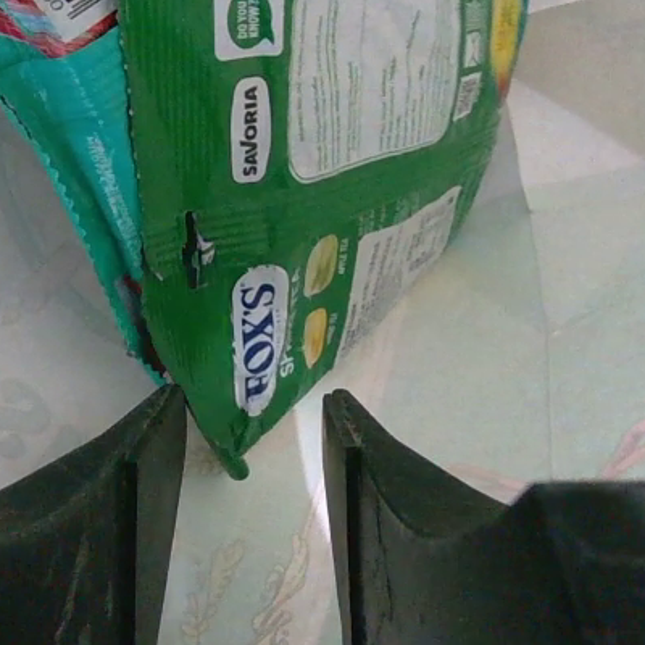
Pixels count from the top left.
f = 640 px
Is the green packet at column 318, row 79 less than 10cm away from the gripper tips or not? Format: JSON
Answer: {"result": true}
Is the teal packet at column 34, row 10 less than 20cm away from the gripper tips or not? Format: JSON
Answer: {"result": true}
